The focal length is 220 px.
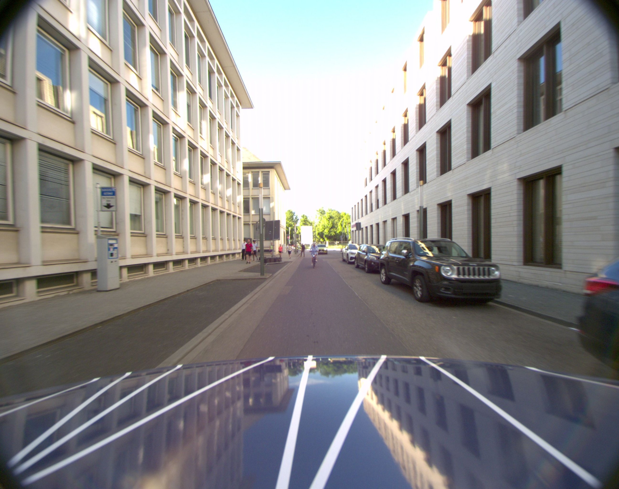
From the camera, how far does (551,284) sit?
21.6 feet

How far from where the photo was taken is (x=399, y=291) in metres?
7.40

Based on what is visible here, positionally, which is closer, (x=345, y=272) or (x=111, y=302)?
(x=111, y=302)

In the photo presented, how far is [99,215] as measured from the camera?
640 cm

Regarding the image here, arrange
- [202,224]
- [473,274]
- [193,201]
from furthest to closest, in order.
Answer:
1. [202,224]
2. [193,201]
3. [473,274]

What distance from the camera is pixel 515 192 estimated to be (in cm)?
752

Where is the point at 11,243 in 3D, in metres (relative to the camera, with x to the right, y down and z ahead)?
(-6.89, -0.07, 5.00)

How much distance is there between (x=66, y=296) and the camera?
19.7 feet

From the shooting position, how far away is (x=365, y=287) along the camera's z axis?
8120 millimetres

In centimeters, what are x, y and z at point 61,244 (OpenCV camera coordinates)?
(-689, -7, 600)

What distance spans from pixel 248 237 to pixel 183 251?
16.6 metres

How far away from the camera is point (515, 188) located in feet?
24.7

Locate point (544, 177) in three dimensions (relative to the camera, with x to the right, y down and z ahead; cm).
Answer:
(734, -219, 682)

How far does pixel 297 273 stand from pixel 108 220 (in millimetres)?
8407

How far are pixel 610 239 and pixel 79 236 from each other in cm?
1394

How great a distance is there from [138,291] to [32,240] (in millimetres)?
2737

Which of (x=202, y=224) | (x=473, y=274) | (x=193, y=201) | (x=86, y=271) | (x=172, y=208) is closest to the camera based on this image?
(x=473, y=274)

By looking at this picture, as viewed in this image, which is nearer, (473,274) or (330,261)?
(473,274)

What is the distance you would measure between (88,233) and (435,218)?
15.1 m

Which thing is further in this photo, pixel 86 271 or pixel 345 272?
pixel 345 272

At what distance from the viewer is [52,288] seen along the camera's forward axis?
584cm

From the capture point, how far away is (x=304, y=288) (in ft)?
27.2

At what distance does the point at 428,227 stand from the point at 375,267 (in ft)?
17.4
